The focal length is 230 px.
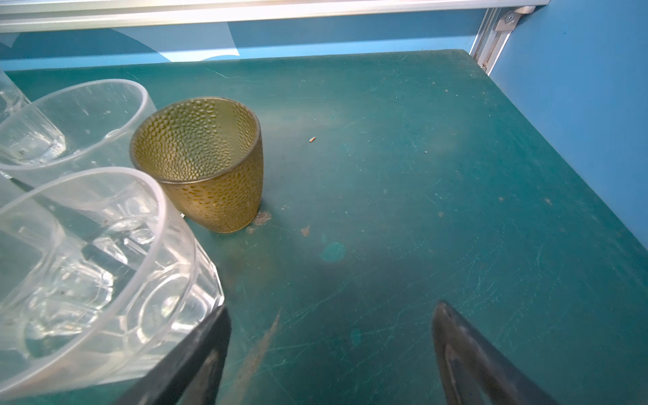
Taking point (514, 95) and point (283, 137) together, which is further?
point (514, 95)

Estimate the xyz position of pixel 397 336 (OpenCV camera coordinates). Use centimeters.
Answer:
(4.5, 9.0, 14.5)

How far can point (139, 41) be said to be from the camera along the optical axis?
0.360 meters

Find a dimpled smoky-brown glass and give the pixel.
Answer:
(204,164)

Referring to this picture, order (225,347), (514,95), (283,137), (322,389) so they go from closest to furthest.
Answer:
1. (225,347)
2. (322,389)
3. (283,137)
4. (514,95)

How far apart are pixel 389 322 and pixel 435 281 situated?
44 mm

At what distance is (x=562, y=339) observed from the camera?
14.1 cm

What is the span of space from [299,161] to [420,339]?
17.2cm

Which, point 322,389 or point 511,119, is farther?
point 511,119

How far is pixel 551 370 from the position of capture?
0.133 m

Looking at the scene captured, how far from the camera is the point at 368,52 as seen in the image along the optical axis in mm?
365

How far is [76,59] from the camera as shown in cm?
37.8

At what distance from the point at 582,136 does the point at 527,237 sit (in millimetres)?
161

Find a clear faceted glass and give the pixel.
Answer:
(87, 263)

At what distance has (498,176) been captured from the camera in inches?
8.61

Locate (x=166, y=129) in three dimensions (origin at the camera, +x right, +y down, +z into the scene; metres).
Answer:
(-0.107, -0.035, 0.152)

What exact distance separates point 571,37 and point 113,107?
1.519 feet

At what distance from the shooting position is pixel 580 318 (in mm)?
148

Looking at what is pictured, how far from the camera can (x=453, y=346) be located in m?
0.081
